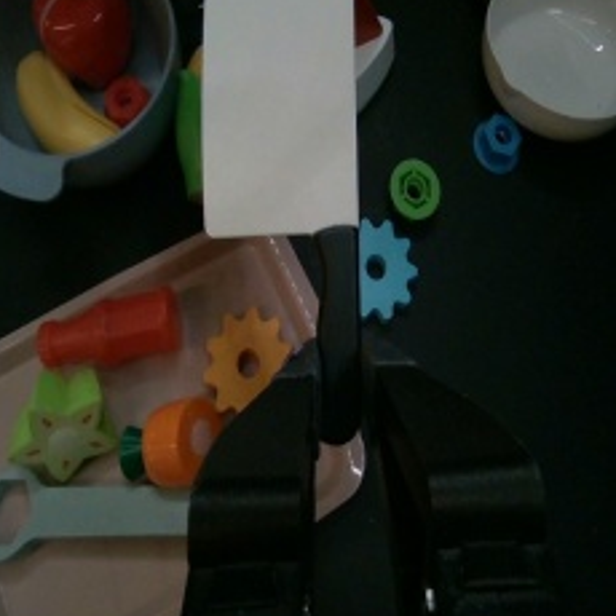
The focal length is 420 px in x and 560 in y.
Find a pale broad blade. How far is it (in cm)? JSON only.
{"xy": [271, 95], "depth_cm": 11.6}
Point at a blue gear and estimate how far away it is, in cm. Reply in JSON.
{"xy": [381, 266], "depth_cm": 29.3}
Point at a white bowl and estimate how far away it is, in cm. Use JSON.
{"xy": [574, 46], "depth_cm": 33.2}
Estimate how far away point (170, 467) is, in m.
0.220
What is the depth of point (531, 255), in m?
0.301
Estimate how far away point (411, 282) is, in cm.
28.7
